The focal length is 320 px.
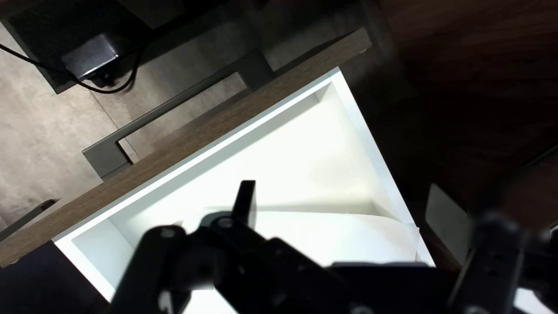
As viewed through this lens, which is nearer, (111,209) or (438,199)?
(438,199)

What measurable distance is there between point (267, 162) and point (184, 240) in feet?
0.986

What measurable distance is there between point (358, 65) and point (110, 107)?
84.5 cm

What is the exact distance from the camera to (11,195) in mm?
1000

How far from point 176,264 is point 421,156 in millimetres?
804

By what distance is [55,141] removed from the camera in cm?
99.1

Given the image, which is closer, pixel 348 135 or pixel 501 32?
pixel 348 135

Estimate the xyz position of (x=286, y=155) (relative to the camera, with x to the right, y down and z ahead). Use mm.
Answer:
(6, -3, 410)

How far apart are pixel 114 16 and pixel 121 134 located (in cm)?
79.1

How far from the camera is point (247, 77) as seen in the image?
1.146 feet

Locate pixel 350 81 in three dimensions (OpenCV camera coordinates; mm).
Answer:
(250, -278, 1158)

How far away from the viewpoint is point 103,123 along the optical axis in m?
1.010

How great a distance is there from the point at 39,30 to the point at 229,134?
3.149 feet

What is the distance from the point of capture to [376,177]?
360 millimetres

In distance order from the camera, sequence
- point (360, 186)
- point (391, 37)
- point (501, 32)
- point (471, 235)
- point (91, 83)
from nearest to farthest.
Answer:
point (471, 235) < point (360, 186) < point (501, 32) < point (91, 83) < point (391, 37)

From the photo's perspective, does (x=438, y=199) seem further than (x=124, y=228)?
No

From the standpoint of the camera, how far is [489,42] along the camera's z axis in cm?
74.8

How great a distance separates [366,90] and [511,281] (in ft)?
3.808

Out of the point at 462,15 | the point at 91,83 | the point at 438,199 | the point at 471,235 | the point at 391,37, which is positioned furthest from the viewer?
the point at 391,37

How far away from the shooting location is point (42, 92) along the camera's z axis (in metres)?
0.955

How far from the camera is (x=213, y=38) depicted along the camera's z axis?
1.028 m

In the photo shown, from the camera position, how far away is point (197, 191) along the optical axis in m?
0.397

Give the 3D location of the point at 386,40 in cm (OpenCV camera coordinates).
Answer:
(37.6, -42.1, 114.7)
